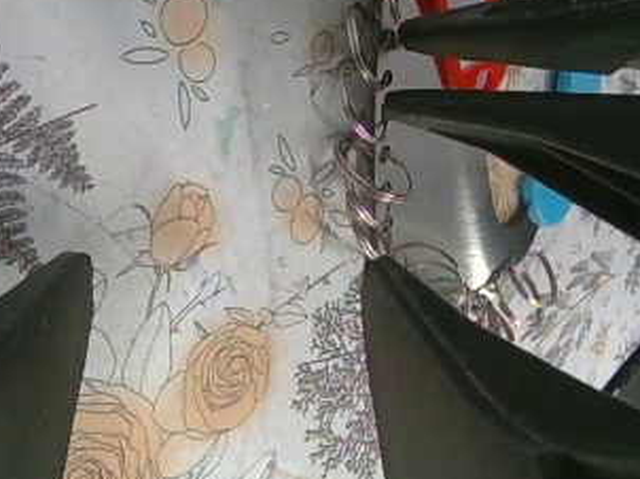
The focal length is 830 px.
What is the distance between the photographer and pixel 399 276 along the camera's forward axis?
0.438 feet

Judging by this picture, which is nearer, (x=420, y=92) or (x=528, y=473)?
(x=528, y=473)

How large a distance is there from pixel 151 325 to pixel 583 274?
19.8cm

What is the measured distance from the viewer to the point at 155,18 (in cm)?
16.2

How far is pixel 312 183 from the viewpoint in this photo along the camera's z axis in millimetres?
204

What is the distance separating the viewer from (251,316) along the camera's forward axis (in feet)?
0.642

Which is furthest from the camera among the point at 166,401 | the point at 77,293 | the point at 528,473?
the point at 166,401

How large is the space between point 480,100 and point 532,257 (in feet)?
0.394

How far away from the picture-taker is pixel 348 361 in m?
0.225

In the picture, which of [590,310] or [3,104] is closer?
[3,104]

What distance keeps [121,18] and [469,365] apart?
0.325 ft

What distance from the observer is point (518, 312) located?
0.288 m

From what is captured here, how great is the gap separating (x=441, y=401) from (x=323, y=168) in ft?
0.376

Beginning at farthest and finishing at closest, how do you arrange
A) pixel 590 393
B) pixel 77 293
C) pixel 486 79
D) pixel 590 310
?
pixel 590 310 → pixel 486 79 → pixel 77 293 → pixel 590 393

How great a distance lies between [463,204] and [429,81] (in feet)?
0.154

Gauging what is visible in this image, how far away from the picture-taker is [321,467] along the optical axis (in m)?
0.224

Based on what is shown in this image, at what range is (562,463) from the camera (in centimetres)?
6.5

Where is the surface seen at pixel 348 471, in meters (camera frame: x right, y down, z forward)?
(0.007, 0.063, 0.232)

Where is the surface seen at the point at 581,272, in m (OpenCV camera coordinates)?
(0.097, 0.012, 0.319)

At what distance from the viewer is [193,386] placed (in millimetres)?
186

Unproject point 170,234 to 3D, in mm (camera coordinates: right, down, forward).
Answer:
(-32, -1, 174)

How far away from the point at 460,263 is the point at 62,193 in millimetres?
138
